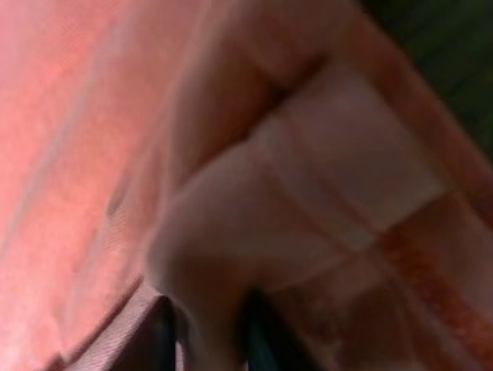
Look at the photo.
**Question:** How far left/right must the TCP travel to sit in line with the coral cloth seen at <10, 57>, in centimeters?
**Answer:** left 5.6

